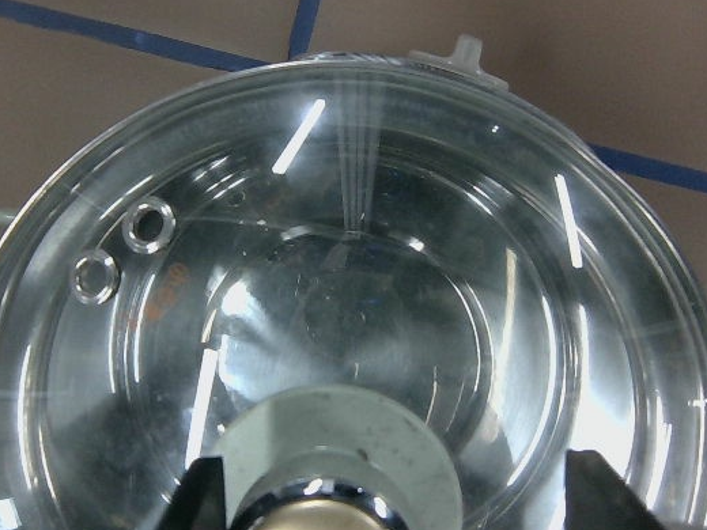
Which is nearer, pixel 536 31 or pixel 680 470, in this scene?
pixel 680 470

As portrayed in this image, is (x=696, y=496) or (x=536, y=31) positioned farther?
(x=536, y=31)

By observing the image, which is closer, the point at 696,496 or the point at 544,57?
the point at 696,496

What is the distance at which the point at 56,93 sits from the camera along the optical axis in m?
0.32

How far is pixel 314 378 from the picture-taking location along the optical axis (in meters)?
0.24

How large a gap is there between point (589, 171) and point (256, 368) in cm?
13.6

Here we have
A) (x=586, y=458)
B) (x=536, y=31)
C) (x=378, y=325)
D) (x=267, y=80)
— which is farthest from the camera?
(x=536, y=31)

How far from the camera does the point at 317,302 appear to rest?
0.782 feet

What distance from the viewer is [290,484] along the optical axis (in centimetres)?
14.3

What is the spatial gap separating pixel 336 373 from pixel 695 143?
0.22 meters

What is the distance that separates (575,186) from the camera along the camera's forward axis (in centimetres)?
19.2

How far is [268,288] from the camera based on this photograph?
23.5 centimetres

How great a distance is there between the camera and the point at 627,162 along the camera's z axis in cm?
31.6

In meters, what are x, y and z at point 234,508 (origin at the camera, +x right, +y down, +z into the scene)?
(-0.029, 0.060, 0.157)

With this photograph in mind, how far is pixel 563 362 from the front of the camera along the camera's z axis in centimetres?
22.5

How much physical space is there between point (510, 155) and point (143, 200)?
0.12m

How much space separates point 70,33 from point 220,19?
7.8 cm

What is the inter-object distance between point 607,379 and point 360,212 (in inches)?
3.99

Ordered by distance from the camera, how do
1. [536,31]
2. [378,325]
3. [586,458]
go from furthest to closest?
[536,31]
[378,325]
[586,458]

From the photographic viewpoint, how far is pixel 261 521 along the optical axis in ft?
0.46

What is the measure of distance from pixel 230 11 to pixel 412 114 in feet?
0.53

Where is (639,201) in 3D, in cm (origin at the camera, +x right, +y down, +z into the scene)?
(8.5, -1.9, 18.8)

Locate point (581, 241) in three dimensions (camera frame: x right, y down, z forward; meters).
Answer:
(0.072, -0.008, 0.202)
